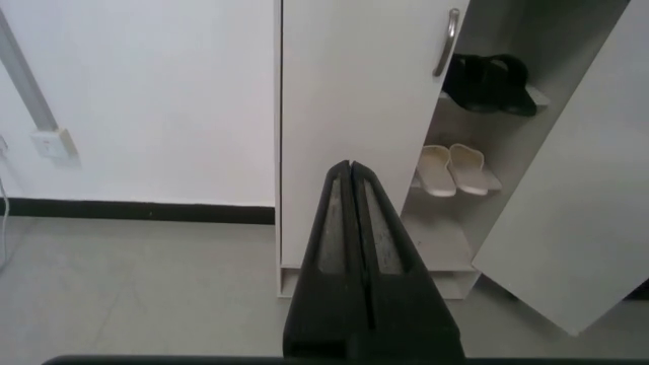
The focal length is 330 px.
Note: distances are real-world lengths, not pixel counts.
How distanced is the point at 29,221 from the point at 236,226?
15.72 inches

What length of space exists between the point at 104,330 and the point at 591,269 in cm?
69.1

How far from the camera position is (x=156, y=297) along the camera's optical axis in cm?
56.0

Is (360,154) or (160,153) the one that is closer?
(360,154)

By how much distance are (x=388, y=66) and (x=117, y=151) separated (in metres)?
0.495

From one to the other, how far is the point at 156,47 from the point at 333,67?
1.006ft

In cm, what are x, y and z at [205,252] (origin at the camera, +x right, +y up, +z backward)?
(-22.2, -12.3, -62.9)

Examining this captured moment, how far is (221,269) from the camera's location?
60.8 cm

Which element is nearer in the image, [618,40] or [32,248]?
[618,40]

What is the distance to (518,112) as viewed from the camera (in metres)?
0.364

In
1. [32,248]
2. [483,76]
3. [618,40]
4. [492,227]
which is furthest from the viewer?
[32,248]

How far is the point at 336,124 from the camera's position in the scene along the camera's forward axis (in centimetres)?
35.2

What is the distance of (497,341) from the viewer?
1.858 ft

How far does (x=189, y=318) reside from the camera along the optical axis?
53.8 centimetres

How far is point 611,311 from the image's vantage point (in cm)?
63.0

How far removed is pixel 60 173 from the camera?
0.601 m

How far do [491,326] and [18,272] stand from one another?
82.9cm

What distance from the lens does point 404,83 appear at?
0.330 metres

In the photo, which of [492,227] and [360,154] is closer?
[360,154]

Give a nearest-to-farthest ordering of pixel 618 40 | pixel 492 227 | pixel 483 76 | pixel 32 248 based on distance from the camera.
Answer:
pixel 618 40, pixel 483 76, pixel 492 227, pixel 32 248

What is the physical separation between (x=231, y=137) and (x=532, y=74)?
0.454m

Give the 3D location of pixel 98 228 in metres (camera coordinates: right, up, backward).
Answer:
(-0.438, -0.080, -0.650)

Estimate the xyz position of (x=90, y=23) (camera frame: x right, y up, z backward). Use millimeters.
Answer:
(-316, 223, -452)
